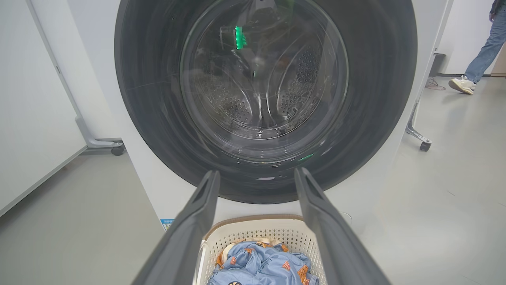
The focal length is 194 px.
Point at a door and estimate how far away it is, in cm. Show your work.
Position in the image: (375, 99)
Edge pixels: (124, 102), (407, 102)
Apparent size = 407 - 124 = 283 px
Actual size ~ 48.5 cm
Distance = focal length * actual size / apparent size = 194 * 48.5 / 283 = 33.2 cm
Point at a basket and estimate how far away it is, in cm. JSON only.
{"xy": [256, 230], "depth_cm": 53.2}
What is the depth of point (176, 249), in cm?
6.4
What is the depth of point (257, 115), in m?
0.439
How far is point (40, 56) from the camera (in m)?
0.833
